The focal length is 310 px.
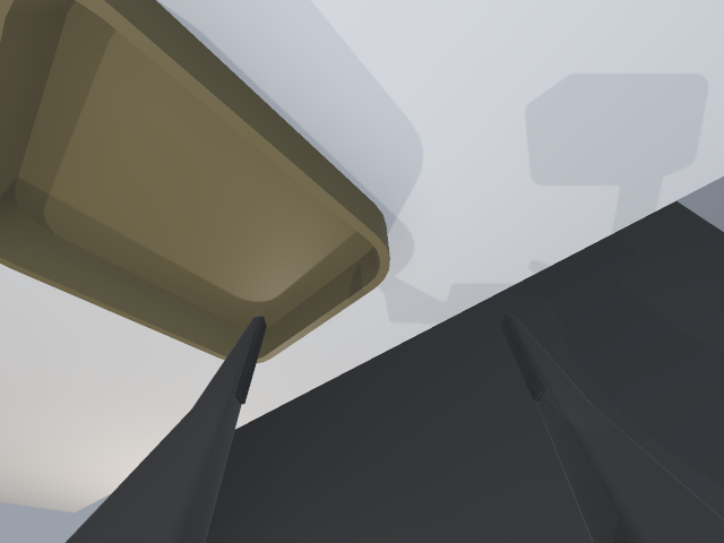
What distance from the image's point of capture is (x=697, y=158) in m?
0.172

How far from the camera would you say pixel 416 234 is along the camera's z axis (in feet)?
0.672

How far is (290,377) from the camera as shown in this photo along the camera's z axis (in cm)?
32.5

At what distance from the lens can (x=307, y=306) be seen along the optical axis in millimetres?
234

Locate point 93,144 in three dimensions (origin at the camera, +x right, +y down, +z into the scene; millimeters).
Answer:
(-139, -66, 162)

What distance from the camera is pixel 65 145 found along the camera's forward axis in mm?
162

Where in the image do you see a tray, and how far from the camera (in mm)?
(169, 182), 176 mm

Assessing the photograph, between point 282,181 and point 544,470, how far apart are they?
19.66 inches

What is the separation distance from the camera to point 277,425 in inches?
36.05

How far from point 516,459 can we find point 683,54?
491 millimetres

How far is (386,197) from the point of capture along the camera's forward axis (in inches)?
7.34

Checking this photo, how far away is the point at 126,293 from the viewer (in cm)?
21.2

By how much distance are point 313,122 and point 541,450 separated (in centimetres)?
51.1

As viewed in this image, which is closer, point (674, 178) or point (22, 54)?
point (22, 54)

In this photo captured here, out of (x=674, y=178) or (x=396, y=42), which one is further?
(x=674, y=178)

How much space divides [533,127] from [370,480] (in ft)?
2.144

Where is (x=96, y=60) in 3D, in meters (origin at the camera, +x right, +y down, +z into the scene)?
(-0.117, -0.093, 0.138)

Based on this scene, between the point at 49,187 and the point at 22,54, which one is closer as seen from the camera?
the point at 22,54
